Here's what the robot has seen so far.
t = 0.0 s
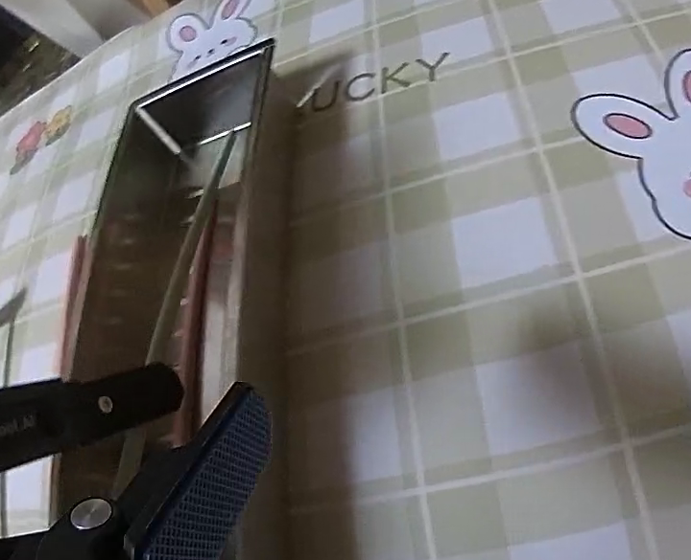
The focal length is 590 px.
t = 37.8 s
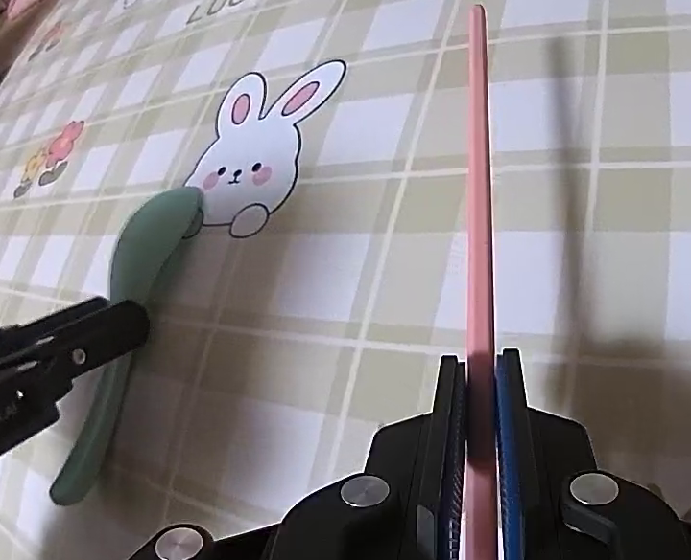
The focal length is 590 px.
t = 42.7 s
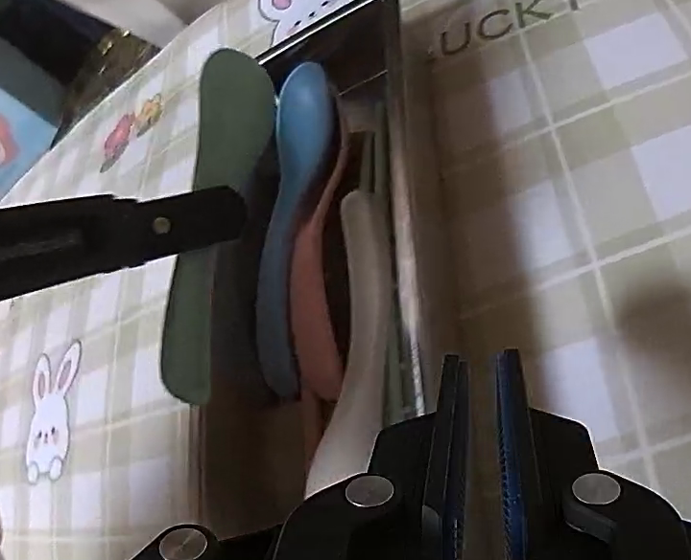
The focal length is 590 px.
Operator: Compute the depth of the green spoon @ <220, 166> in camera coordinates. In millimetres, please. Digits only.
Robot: 226
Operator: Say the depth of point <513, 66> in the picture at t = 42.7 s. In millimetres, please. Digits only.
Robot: 232
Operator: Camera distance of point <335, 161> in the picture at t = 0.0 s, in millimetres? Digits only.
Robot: 272
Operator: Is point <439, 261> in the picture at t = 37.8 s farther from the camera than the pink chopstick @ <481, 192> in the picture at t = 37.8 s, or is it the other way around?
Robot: point <439, 261> in the picture at t = 37.8 s
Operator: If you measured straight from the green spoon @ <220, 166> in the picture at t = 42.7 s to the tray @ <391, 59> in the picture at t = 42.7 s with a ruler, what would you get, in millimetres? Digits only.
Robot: 77
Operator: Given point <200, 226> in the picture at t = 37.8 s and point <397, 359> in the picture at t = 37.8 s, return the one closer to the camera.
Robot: point <397, 359> in the picture at t = 37.8 s
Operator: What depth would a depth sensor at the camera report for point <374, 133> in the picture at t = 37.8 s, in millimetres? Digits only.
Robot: 221
